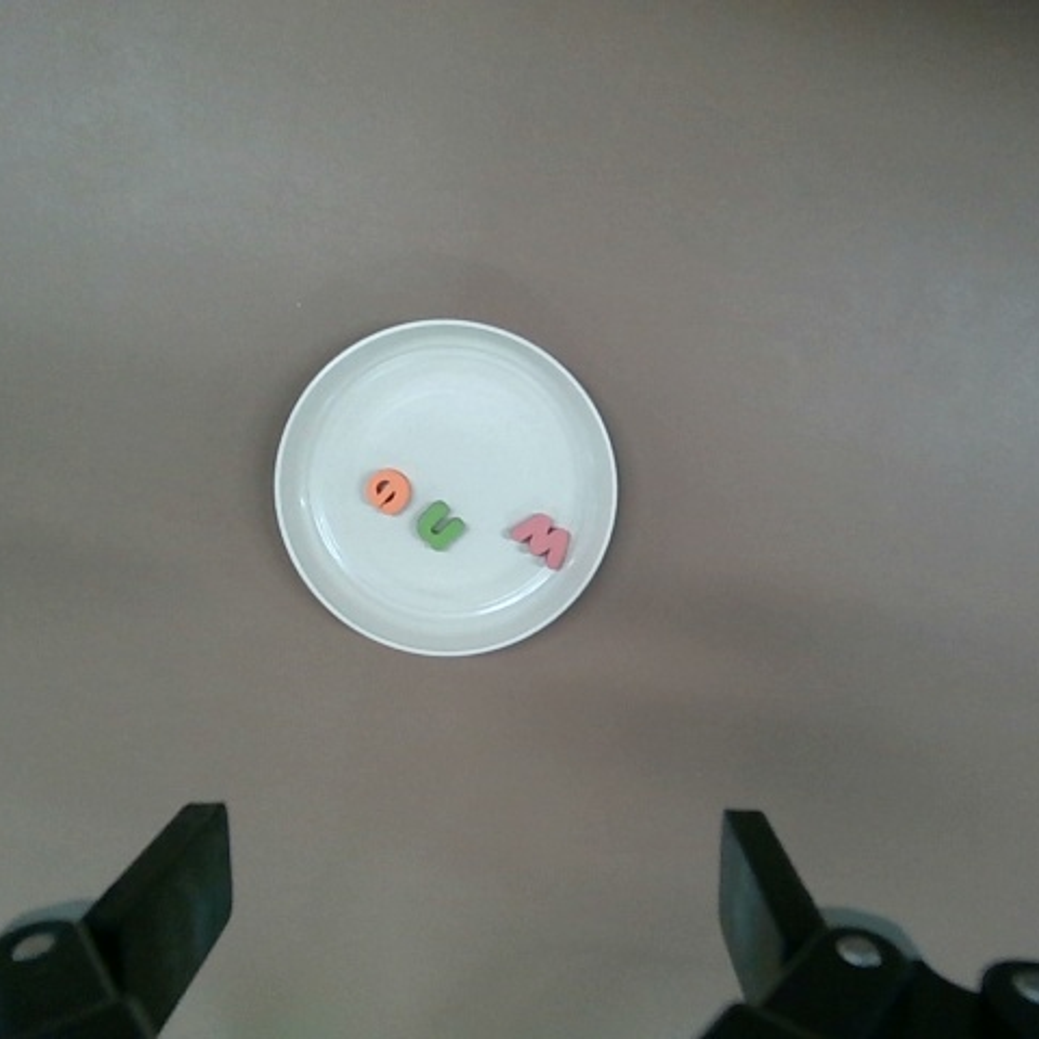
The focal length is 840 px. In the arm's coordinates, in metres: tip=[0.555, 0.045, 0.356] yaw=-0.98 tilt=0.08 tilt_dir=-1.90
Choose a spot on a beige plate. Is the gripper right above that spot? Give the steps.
Beige plate: at (325, 433)
Going straight down, the gripper lands at: (487, 519)
Error right in the image ≈ -0.093 m
Error up in the image ≈ 0.053 m
Image right, in the arm's axes = (cos(yaw), sin(yaw)) = (cos(-0.98), sin(-0.98)) = (0.557, -0.830)
Image up, in the arm's axes = (-sin(yaw), cos(yaw)) = (0.830, 0.557)
Move = error right × image right + error up × image up = -0.093 × (0.557, -0.830) + 0.053 × (0.830, 0.557) = (-0.008, 0.107) m
Goal = tip + move = (0.555, 0.045) + (-0.008, 0.107) = (0.547, 0.152) m
Length of the move = √((-0.008)² + 0.107²) = 0.107 m
Lined up (within 0.02 m)? 0.107 ≥ 0.02, so no
